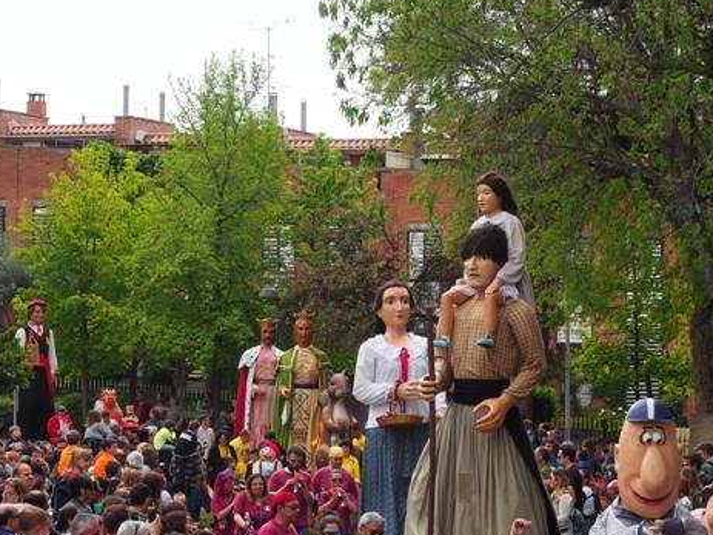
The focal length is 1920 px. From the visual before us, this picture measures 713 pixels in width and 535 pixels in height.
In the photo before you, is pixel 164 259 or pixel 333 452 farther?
pixel 164 259

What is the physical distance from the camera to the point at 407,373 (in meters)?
17.9

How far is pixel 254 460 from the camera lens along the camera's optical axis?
2342cm

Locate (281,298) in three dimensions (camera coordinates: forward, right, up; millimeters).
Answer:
(46808, -1838, -751)

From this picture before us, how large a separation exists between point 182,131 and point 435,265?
37.7ft

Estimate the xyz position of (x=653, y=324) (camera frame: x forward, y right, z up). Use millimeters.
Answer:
(48815, 7575, -1451)

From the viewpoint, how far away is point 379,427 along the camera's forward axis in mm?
17436

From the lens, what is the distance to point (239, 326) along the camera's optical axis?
52.2 metres

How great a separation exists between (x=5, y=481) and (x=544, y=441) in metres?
14.5

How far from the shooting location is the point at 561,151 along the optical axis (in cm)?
3226

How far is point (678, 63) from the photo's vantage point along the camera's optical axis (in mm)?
15981

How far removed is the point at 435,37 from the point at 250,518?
556 inches

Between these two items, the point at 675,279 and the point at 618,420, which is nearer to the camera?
the point at 675,279

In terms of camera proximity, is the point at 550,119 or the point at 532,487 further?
the point at 550,119

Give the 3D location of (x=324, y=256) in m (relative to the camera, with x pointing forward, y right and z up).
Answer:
(49.20, -0.83, 0.28)

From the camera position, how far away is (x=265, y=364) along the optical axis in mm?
26073

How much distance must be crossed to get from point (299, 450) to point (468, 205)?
1415cm

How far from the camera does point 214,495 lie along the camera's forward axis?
2117 centimetres

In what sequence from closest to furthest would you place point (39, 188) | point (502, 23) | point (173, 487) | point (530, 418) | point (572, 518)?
point (572, 518)
point (173, 487)
point (502, 23)
point (530, 418)
point (39, 188)

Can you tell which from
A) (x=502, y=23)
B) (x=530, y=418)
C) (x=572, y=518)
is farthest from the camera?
(x=530, y=418)

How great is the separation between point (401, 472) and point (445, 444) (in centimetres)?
219

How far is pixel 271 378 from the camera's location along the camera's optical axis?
2599 cm

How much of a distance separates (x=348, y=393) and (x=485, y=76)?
851 cm
